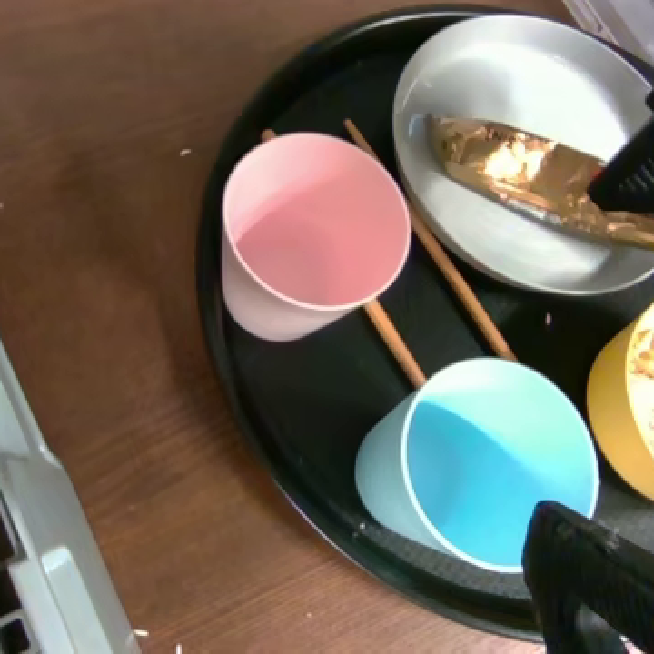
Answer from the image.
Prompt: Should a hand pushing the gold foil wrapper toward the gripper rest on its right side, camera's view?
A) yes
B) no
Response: A

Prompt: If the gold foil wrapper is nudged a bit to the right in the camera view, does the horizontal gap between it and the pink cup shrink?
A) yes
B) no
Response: B

